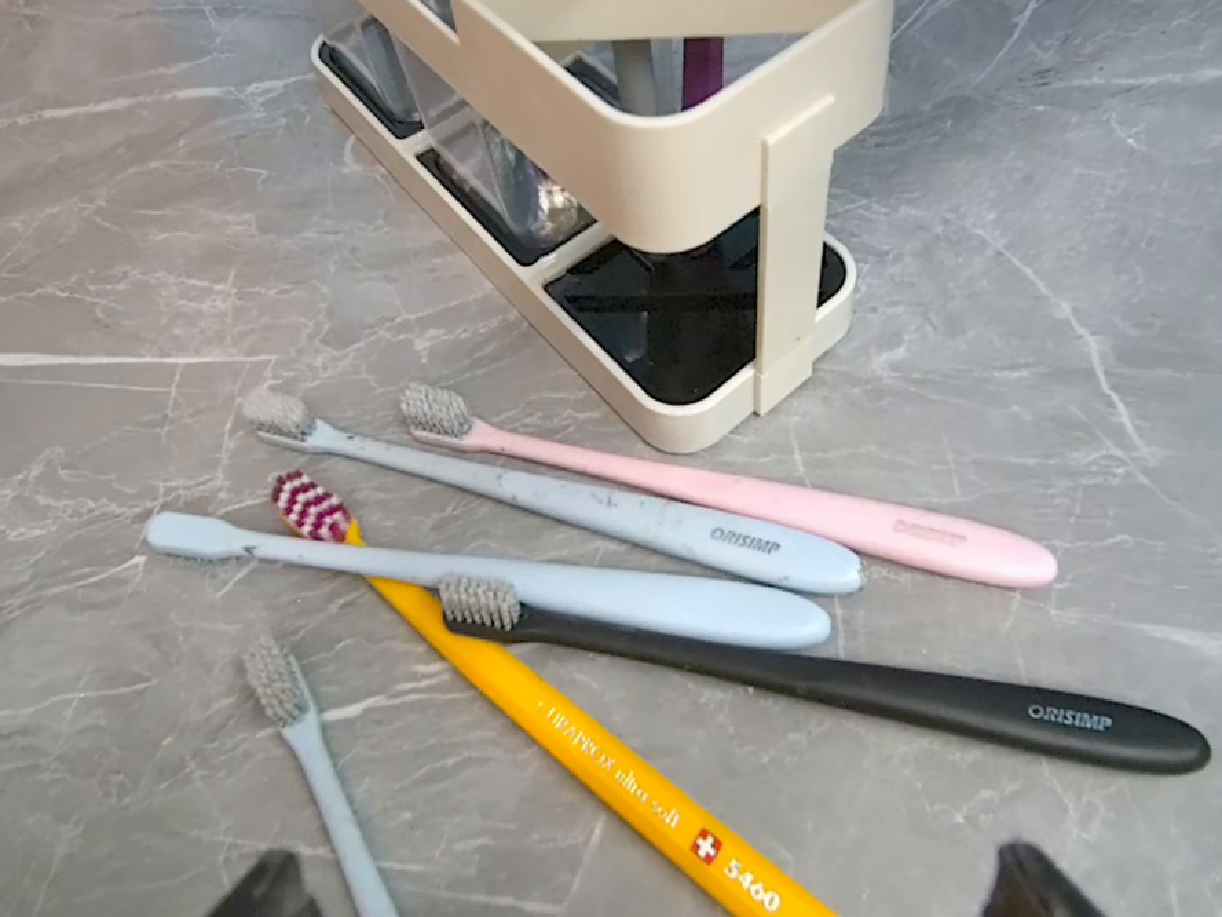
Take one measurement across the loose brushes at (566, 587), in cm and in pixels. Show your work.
Real size ≈ 18.2 cm
Opposite edges: (147, 525), (831, 627)
Size in pixels = √((831 - 147)² + (627 - 525)²) = 692 px
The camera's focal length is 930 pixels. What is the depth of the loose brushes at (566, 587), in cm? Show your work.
Depth = focal length × real size / size in pixels = 930 × 18.2 / 692 = 24.5 cm
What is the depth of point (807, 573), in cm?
24.0
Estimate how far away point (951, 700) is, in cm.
21.7
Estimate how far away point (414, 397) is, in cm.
27.0
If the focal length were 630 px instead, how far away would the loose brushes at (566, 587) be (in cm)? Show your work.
Depth = focal length × real size / size in pixels = 630 × 18.2 / 692 = 16.6 cm
